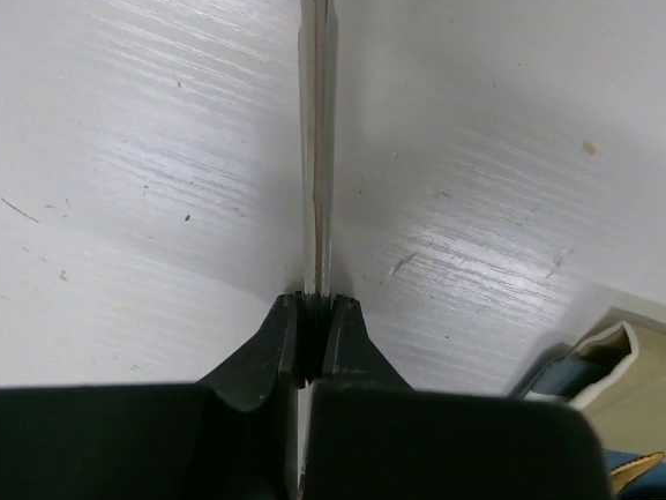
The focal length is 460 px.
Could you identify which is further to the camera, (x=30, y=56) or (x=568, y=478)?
(x=30, y=56)

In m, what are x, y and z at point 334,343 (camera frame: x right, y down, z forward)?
(0.000, 0.021, 0.102)

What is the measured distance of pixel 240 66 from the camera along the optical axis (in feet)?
0.37

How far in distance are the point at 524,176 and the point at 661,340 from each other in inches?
2.91

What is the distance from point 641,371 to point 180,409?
157 mm

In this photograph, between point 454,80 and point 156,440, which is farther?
point 454,80

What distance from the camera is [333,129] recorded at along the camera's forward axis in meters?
0.12

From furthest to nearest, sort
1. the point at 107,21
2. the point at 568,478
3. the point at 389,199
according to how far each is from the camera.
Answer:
the point at 389,199 → the point at 107,21 → the point at 568,478

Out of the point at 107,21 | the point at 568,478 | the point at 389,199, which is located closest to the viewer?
the point at 568,478

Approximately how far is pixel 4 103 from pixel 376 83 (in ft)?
0.32

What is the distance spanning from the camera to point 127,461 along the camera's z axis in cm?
3.1

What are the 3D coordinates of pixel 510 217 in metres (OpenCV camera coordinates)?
(0.052, -0.010, 0.134)

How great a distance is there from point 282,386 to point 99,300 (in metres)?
0.10

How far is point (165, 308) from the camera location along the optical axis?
0.15 metres

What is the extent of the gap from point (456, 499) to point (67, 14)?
0.13 metres

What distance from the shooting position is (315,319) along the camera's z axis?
140 mm

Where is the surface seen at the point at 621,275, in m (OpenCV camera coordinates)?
(0.092, 0.008, 0.144)

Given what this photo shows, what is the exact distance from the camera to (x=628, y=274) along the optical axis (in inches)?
5.65

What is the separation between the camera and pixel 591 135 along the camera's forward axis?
0.396ft

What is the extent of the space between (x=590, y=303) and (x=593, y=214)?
0.03 m

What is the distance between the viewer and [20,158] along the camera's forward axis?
0.12 m

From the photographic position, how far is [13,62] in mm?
113
